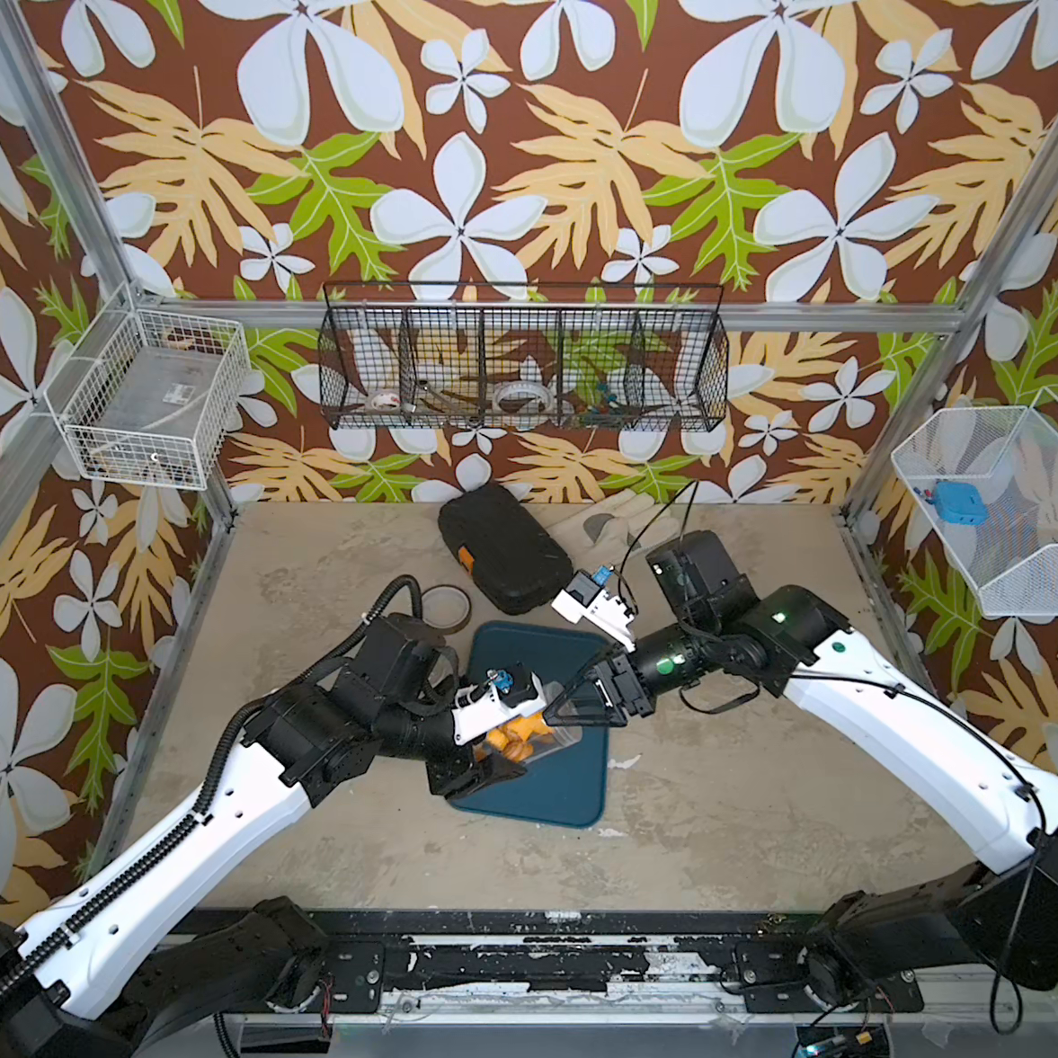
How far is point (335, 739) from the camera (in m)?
0.494
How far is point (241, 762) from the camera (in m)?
0.485
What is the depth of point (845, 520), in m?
1.262
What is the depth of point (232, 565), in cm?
116.1
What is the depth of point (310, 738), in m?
0.495
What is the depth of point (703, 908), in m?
0.811
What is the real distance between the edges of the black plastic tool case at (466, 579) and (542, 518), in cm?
17.3
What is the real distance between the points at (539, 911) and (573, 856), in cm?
7.7
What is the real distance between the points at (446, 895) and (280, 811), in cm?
42.5
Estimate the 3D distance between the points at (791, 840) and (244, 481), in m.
1.068
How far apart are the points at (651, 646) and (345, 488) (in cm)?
80.0
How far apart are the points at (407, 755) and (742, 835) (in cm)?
51.4
